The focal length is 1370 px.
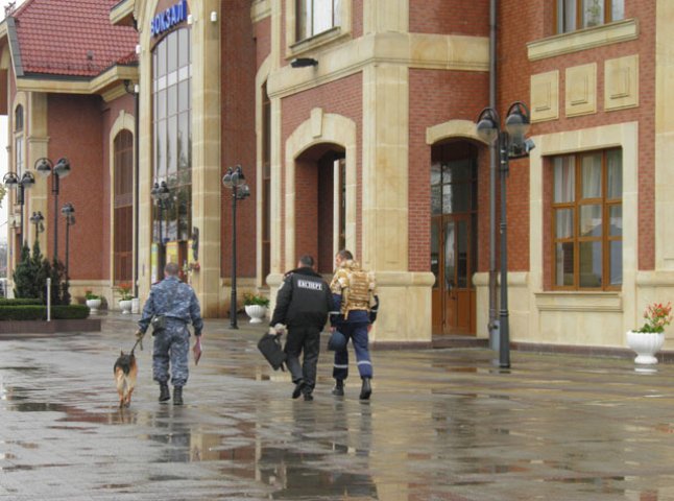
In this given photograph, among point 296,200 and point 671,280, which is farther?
point 296,200

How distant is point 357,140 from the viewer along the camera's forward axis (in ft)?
95.2

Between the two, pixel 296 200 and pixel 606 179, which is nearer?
pixel 606 179

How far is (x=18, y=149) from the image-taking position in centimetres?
6856

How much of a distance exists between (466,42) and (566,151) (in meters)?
3.57

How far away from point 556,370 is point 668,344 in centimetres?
305

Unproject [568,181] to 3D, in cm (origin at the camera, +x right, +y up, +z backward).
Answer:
(459, 138, -2719)

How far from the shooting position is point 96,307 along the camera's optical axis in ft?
198

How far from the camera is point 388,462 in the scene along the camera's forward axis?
11195 mm

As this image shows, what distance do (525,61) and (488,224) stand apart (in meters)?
3.61

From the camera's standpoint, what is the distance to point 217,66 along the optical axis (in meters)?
45.2

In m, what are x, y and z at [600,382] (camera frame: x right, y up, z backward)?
(3.81, -1.91, -19.81)

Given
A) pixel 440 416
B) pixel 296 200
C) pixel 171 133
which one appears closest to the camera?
pixel 440 416

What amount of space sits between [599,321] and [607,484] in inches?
639

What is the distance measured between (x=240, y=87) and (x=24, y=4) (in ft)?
79.7

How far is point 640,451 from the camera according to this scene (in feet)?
39.2

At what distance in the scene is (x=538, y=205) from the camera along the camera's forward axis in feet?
90.0

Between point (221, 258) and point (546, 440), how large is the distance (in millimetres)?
33418

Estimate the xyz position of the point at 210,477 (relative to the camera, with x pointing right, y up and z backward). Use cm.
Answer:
(-95, -170, -1027)

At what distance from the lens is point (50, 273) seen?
38656mm

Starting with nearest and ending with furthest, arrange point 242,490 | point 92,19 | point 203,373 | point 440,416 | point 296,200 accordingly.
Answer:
1. point 242,490
2. point 440,416
3. point 203,373
4. point 296,200
5. point 92,19

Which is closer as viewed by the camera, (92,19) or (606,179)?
(606,179)

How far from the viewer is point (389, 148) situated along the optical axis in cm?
2808
